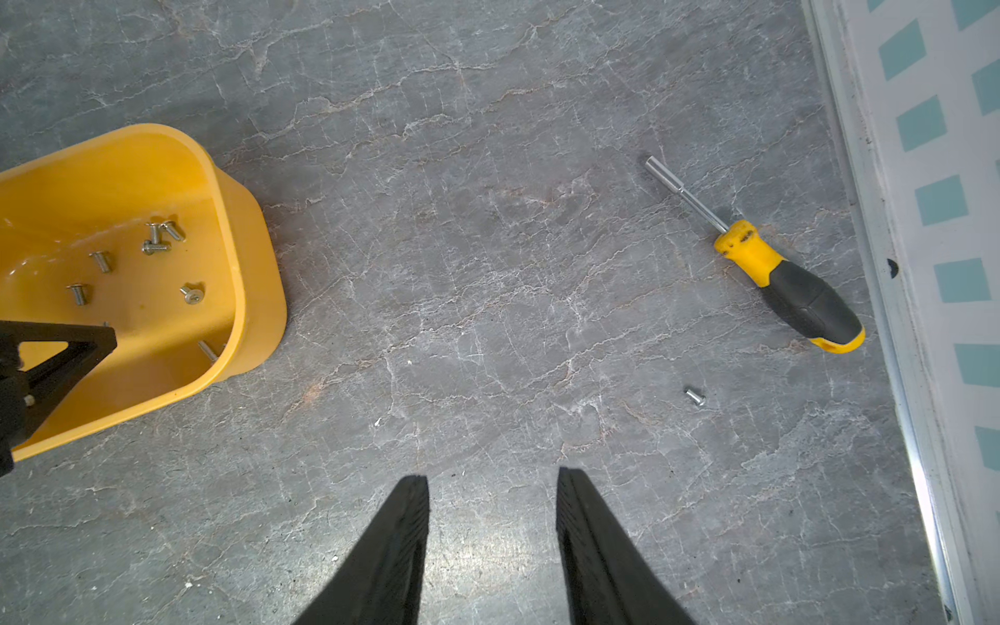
Prompt: The screwdriver at (803,300): left or right of the hand?
Response: right

Prompt: How far does the screw at (99,257) sit from the gripper fingertips? Roughly is fine.
Response: ~368 millimetres

Prompt: How far ahead of your fingertips is the screwdriver at (803,300), counting only the way the gripper faces? Roughly is fine.
Response: ~150 millimetres

